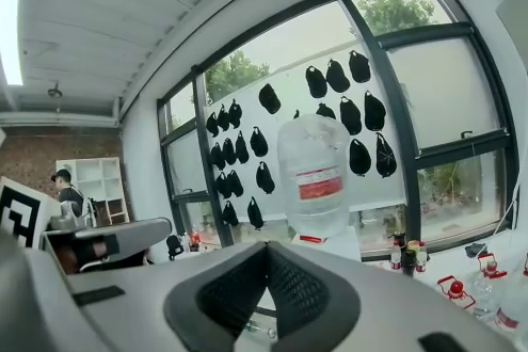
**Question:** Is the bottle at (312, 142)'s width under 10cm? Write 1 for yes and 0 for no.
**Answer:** 0

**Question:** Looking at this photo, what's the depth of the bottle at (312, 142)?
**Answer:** 55.4cm.

